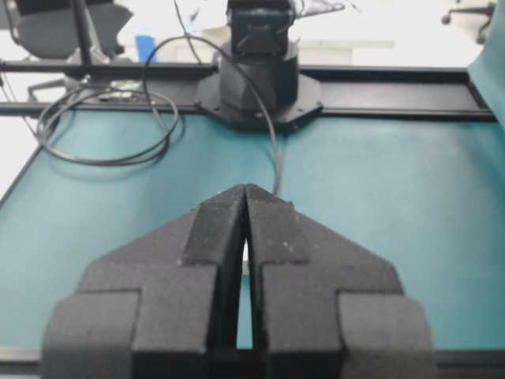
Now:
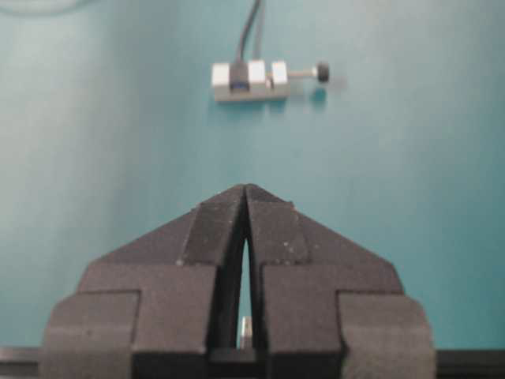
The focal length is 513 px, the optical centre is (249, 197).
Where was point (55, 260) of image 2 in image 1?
out of view
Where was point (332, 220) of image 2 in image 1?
out of view
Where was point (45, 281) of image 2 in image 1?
out of view
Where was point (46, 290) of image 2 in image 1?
out of view
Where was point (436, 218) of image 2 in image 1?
out of view
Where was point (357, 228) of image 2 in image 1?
out of view
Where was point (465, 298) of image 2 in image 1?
out of view
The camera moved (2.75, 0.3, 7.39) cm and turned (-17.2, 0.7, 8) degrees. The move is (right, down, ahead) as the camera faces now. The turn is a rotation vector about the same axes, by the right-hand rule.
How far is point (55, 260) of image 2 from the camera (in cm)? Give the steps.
In image 1: out of view, so can't triangulate
Estimated depth ≈ 38.6 cm
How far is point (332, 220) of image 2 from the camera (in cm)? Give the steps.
In image 1: out of view, so can't triangulate
Estimated depth ≈ 37.2 cm
